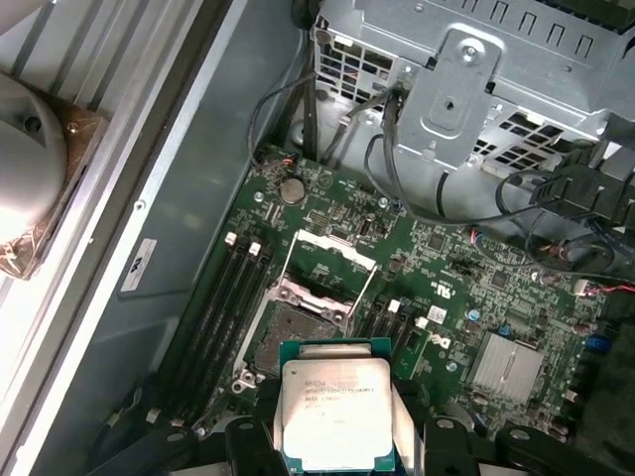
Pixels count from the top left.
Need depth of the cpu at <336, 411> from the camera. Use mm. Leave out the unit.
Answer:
153
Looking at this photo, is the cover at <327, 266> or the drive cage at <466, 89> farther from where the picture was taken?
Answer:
cover
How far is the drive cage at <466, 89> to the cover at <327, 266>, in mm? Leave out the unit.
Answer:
160
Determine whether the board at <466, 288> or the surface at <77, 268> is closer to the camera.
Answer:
surface at <77, 268>
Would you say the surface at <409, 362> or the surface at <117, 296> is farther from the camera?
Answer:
surface at <409, 362>
